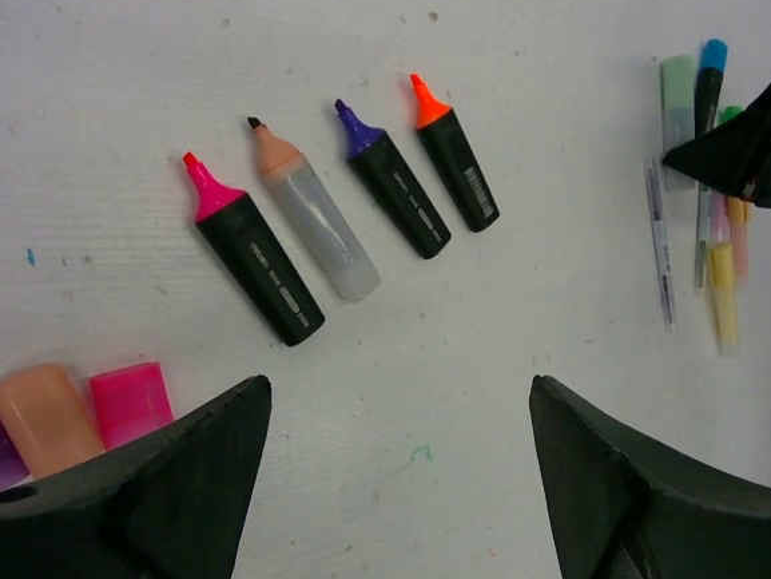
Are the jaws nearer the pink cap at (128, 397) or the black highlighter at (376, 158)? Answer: pink cap
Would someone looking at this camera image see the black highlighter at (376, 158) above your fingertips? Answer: yes
